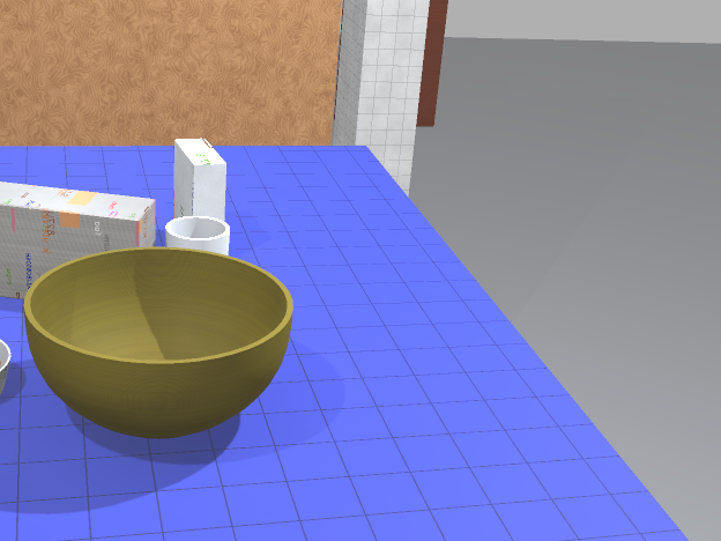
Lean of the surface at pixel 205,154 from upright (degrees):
90
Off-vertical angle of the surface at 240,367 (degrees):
3
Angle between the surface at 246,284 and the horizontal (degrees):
85
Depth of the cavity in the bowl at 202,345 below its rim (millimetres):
67
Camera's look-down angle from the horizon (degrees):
24
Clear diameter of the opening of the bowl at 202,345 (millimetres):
139
